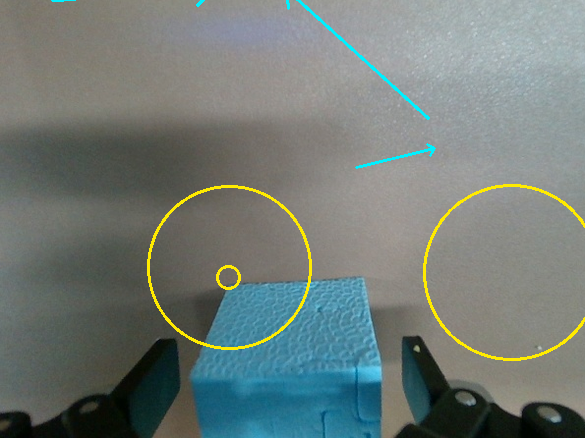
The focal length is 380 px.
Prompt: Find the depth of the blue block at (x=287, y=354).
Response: Looks like 4.7 in.

